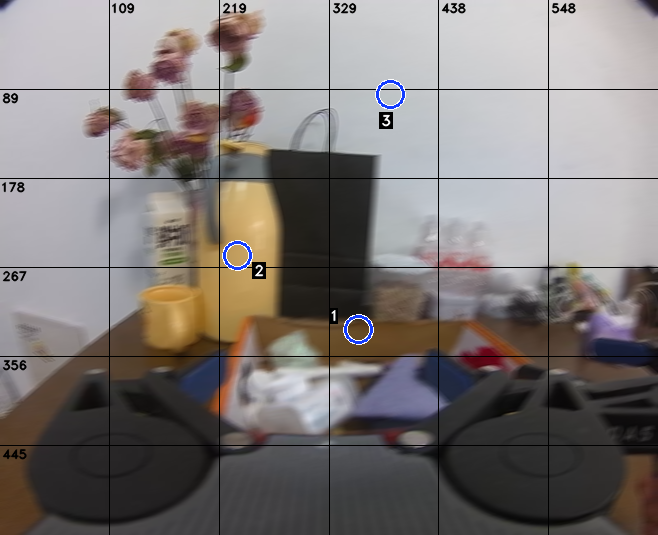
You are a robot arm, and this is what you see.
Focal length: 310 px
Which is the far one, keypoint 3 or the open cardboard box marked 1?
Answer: keypoint 3
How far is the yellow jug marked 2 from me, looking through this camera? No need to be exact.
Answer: 44 cm
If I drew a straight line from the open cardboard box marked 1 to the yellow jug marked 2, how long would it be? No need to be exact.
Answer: 21 cm
